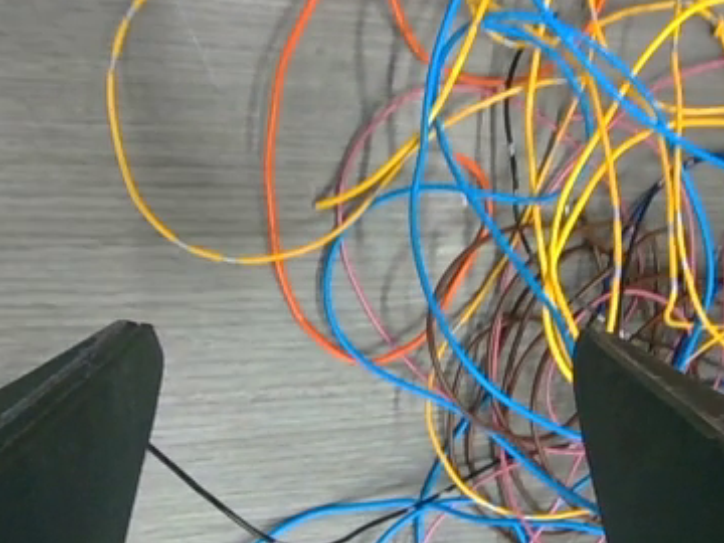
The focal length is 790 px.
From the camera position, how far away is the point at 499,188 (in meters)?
0.23

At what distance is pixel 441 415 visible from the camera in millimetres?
248

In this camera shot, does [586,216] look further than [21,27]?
Yes

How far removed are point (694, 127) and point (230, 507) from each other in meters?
0.18

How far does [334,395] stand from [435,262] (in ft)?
0.16

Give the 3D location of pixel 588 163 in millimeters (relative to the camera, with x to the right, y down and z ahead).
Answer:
(68, -33, 236)

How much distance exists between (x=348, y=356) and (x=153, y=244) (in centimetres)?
6.3

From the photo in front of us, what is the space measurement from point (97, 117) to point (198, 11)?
1.42 inches

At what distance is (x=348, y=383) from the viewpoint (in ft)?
0.77

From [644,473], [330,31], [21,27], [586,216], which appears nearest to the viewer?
[644,473]

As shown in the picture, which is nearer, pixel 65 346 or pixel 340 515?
pixel 65 346

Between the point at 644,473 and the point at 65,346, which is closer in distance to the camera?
the point at 644,473

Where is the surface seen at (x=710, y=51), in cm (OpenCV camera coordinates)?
(10.8, -6.8, 24.0)

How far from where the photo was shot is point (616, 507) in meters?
0.12

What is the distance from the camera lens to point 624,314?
0.829 feet

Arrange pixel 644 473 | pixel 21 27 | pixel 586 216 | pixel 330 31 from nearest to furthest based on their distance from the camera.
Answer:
pixel 644 473
pixel 21 27
pixel 330 31
pixel 586 216

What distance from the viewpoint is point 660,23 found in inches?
9.14

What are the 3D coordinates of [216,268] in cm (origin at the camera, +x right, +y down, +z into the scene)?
(-3.9, -0.1, 21.3)

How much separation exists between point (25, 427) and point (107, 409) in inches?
1.09

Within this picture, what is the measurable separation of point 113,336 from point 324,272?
93 millimetres

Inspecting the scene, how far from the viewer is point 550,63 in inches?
8.79

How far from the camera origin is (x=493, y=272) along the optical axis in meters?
0.24

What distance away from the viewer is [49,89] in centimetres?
18.9
